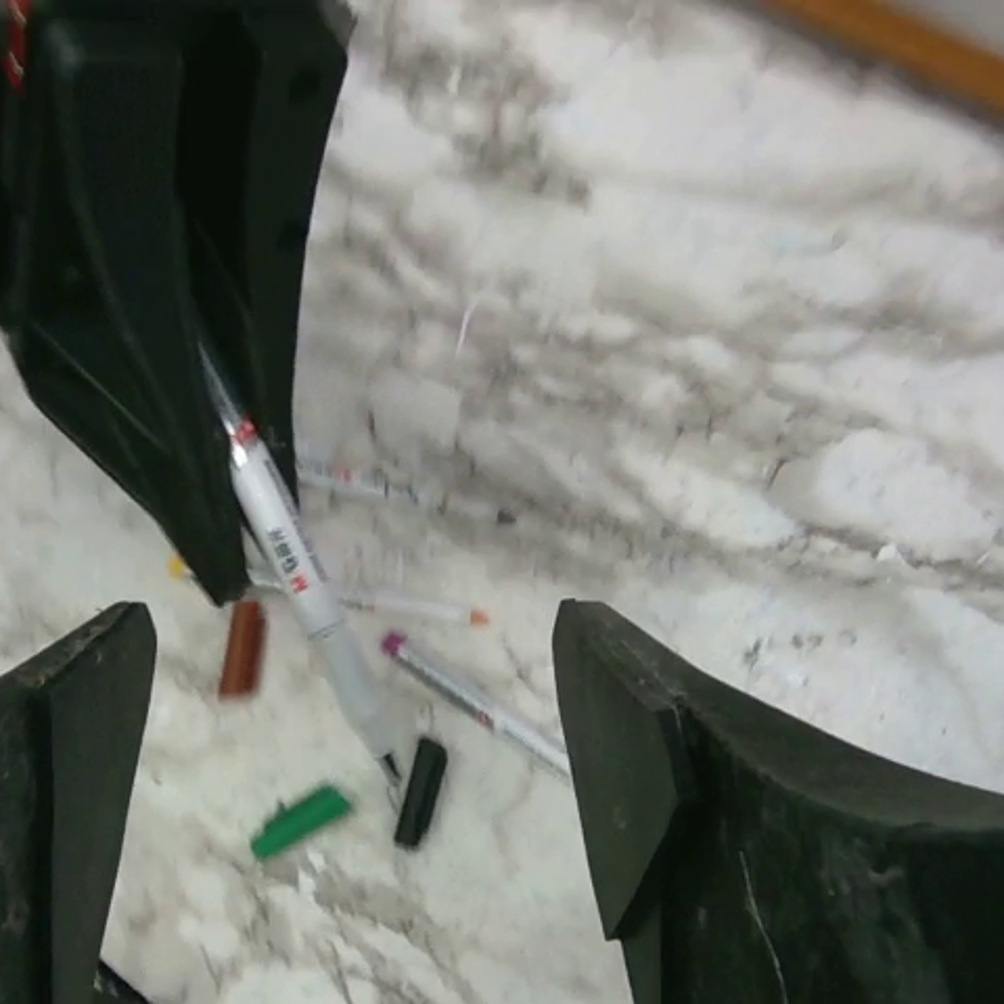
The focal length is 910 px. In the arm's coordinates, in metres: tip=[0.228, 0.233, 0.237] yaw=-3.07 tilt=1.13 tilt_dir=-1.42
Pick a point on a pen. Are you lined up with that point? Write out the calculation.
Pen: at (461, 695)
Where the gripper would land if lowered straight down: (463, 690)
Offset right in the image ≈ -0.001 m
Offset up in the image ≈ -0.002 m
Image right, in the arm's axes = (cos(yaw), sin(yaw)) = (cos(-3.07), sin(-3.07)) = (-0.997, -0.072)
Image up, in the arm's axes = (-sin(yaw), cos(yaw)) = (0.072, -0.997)
Move = offset right × image right + offset up × image up = -0.001 × (-0.997, -0.072) + (-0.002) × (0.072, -0.997) = (0.001, 0.002) m
New position = tip + move = (0.228, 0.233) + (0.001, 0.002) = (0.229, 0.235) m
Length of the move = √(0.001² + 0.002²) = 0.002 m
Lined up (within 0.02 m)? 0.002 < 0.02, so yes
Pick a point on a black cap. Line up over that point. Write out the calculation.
Black cap: at (431, 754)
Where the gripper would land if lowered straight down: (463, 690)
Offset right in the image ≈ -0.013 m
Offset up in the image ≈ -0.024 m
Image right, in the arm's axes = (cos(yaw), sin(yaw)) = (cos(-3.07), sin(-3.07)) = (-0.997, -0.072)
Image up, in the arm's axes = (-sin(yaw), cos(yaw)) = (0.072, -0.997)
Move = offset right × image right + offset up × image up = -0.013 × (-0.997, -0.072) + (-0.024) × (0.072, -0.997) = (0.011, 0.025) m
New position = tip + move = (0.228, 0.233) + (0.011, 0.025) = (0.239, 0.258) m
Length of the move = √(0.011² + 0.025²) = 0.027 m
Lined up before moving (within 0.02 m)? 0.027 ≥ 0.02, so no
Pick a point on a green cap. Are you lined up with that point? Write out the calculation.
Green cap: at (302, 816)
Where the gripper would land if lowered straight down: (463, 690)
Offset right in the image ≈ -0.066 m
Offset up in the image ≈ -0.047 m
Image right, in the arm's axes = (cos(yaw), sin(yaw)) = (cos(-3.07), sin(-3.07)) = (-0.997, -0.072)
Image up, in the arm's axes = (-sin(yaw), cos(yaw)) = (0.072, -0.997)
Move = offset right × image right + offset up × image up = -0.066 × (-0.997, -0.072) + (-0.047) × (0.072, -0.997) = (0.062, 0.052) m
New position = tip + move = (0.228, 0.233) + (0.062, 0.052) = (0.290, 0.285) m
Length of the move = √(0.062² + 0.052²) = 0.081 m
Lined up (within 0.02 m)? 0.081 ≥ 0.02, so no
